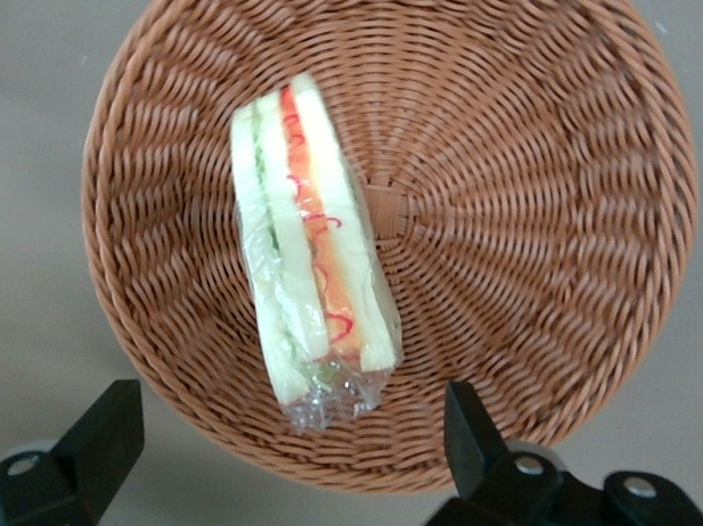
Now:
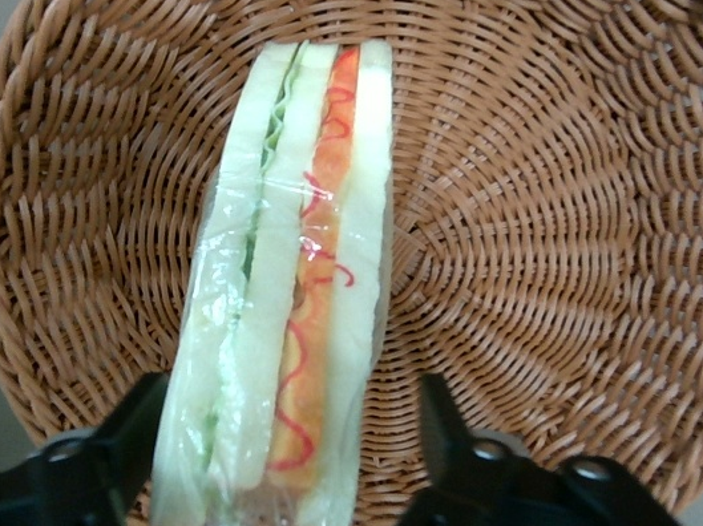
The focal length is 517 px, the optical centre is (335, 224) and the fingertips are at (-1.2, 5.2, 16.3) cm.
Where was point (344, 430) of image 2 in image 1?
[366, 305]
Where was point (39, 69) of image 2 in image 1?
[109, 194]
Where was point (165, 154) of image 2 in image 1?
[207, 214]
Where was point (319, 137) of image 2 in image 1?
[288, 150]
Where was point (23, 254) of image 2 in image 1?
[148, 316]
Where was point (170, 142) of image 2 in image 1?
[207, 205]
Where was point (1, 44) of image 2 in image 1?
[83, 183]
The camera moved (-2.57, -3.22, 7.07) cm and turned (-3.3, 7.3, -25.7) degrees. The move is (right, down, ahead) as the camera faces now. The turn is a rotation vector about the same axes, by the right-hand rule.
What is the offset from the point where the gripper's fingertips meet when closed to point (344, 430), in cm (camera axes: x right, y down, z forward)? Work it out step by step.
In image 1: (366, 305)
Lens distortion: small
Corrected for the turn = (366, 305) rotated by (3.3, -7.3, 25.7) degrees = (271, 267)
Shift in y = 267 - 430 = -163 px
Pixels from centre = 267 - 224 = 43 px
Depth = (focal length * move down - pixels from centre * move ahead) / shift = (517 * (-3.22) - 43 * 7.07) / (-163) = (-1664.74 - 304.01) / (-163) = -1968.75 / (-163) = 12.1 cm
Right of the camera = (x - centre x) * depth / focal length = (344 - 335) * 12.1 / 517 = 0.2 cm
Down from the camera = (y - centre y) * depth / focal length = (430 - 224) * 12.1 / 517 = 4.8 cm
From the fingertips = (right, down, depth) - fingertips = (0.2, 4.8, 12.1) - (-1.2, 5.2, 16.3) = (1.4, -0.4, -4.2) cm
Would closing now pinch that exact spot? maybe
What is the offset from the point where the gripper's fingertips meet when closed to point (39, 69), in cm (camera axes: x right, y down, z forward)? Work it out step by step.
In image 1: (109, 194)
Lens distortion: small
Corrected for the turn = (109, 194) rotated by (3.3, -7.3, 25.7) degrees = (71, 44)
Shift in x = 71 - 39 = 32 px
Pixels from centre = 71 - 335 = -264 px
Depth = (focal length * move right - pixels from centre * move ahead) / shift = (517 * (-2.57) - (-264) * 7.07) / 32 = (-1328.69 - (-1866.48)) / 32 = 537.79 / 32 = 16.8 cm
Right of the camera = (x - centre x) * depth / focal length = (39 - 335) * 16.8 / 517 = -9.6 cm
Down from the camera = (y - centre y) * depth / focal length = (69 - 224) * 16.8 / 517 = -5.0 cm
From the fingertips = (right, down, depth) - fingertips = (-9.6, -5.0, 16.8) - (-1.2, 5.2, 16.3) = (-8.4, -10.2, 0.5) cm
Would closing now pinch that exact spot? no
